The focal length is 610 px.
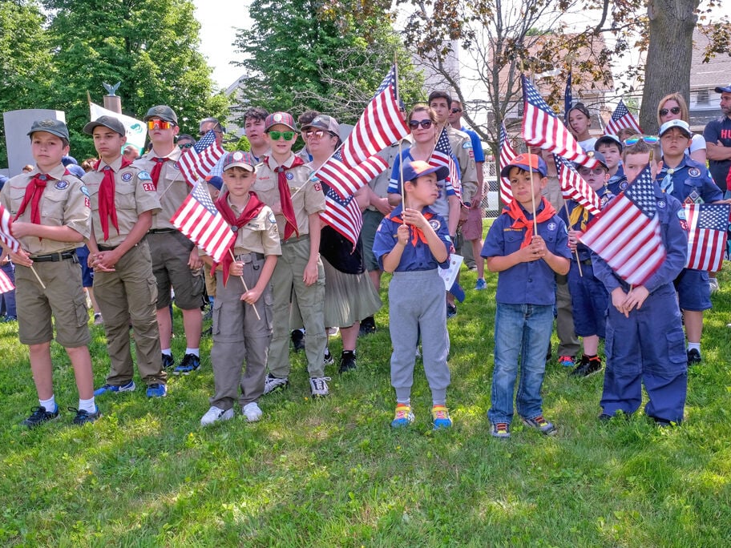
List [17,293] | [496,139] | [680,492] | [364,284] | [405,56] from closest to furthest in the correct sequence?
[680,492]
[17,293]
[364,284]
[496,139]
[405,56]

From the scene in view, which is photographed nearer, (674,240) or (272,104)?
(674,240)

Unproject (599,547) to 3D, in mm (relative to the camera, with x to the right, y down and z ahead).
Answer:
(1180, 1382, 3074)

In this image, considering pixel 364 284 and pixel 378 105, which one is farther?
pixel 364 284

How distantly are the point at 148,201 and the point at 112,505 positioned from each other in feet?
8.88

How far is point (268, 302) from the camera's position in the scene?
5.24 m

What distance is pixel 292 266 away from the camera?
18.1 feet

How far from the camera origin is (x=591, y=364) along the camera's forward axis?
560 cm

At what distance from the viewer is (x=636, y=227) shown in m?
4.21

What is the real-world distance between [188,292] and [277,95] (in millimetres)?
22359

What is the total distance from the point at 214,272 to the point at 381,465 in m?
2.11

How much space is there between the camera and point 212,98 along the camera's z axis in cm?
3183

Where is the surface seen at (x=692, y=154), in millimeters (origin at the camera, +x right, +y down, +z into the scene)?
(3530, -1292, 6552)

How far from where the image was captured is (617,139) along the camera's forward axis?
597 centimetres

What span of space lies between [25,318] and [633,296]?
185 inches

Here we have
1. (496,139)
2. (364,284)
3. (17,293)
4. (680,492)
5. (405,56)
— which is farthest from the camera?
(405,56)

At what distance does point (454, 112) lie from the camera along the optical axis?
7031 mm

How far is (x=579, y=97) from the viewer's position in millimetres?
11904

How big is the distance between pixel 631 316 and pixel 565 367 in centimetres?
152

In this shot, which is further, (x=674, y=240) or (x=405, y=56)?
(x=405, y=56)

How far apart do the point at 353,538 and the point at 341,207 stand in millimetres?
3047

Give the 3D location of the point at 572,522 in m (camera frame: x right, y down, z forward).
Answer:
(1.12, 1.34, 3.28)

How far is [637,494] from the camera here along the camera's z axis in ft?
11.5
